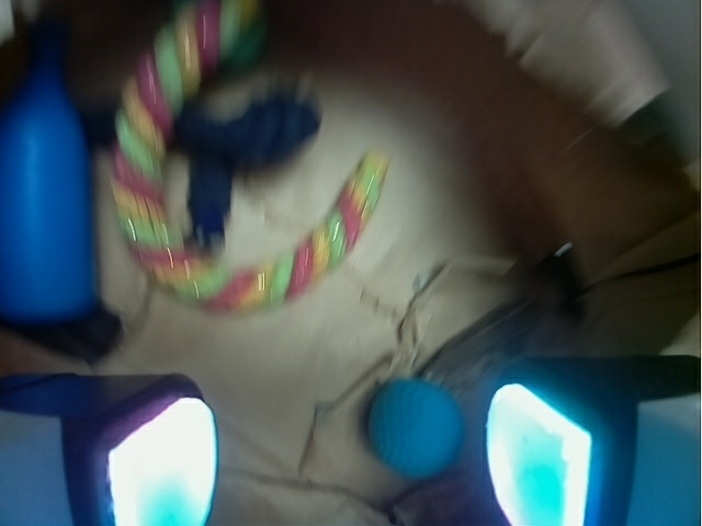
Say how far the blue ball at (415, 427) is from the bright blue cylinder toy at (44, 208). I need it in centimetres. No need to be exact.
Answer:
About 16 centimetres apart.
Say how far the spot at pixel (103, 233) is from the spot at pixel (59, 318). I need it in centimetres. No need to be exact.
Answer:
About 4 centimetres apart.
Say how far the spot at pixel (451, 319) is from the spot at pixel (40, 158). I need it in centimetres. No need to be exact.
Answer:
About 19 centimetres apart.
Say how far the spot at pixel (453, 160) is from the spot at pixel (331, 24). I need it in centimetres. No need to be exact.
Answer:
About 9 centimetres apart.
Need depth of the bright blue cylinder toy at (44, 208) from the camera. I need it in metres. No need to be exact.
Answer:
0.12 metres or so.
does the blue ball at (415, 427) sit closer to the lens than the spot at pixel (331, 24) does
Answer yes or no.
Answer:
Yes
